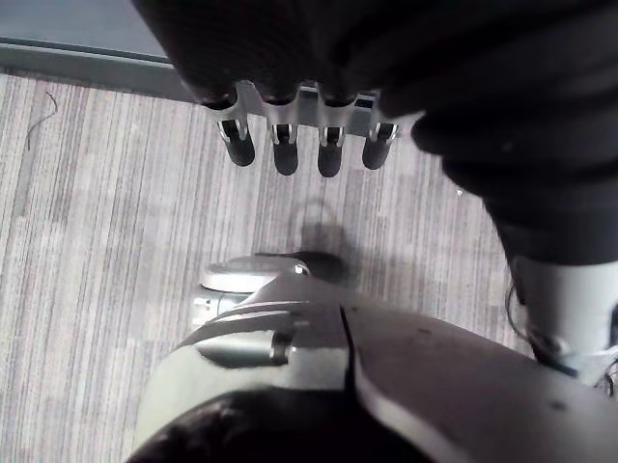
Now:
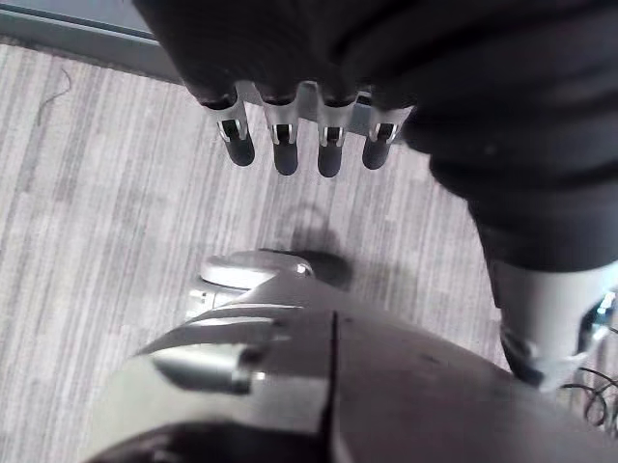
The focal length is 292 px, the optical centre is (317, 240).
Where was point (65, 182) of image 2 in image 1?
[59, 203]
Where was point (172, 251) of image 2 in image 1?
[170, 262]
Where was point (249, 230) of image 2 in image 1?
[244, 236]
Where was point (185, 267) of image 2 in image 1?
[185, 277]
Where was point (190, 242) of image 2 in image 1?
[187, 252]
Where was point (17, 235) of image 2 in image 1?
[18, 258]
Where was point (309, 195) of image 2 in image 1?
[300, 198]
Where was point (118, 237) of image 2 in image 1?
[115, 253]
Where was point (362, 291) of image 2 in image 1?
[359, 288]
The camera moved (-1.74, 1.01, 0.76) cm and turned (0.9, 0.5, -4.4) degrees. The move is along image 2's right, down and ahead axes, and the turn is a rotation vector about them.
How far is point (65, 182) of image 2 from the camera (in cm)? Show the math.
Match in image 1: (59, 203)
Lens distortion: small
With the camera's turn undone = (59, 203) rotated by (-0.9, -0.5, 4.4) degrees = (59, 188)
Disparity in x = 59 − 65 = -6 px, too small to triangulate
Depth ≈ 54.9 cm
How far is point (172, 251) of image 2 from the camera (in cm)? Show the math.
Match in image 1: (170, 262)
Lens distortion: small
With the camera's turn undone = (170, 262) rotated by (-0.9, -0.5, 4.4) degrees = (165, 255)
Disparity in x = 165 − 172 = -7 px, too small to triangulate
Depth ≈ 56.4 cm
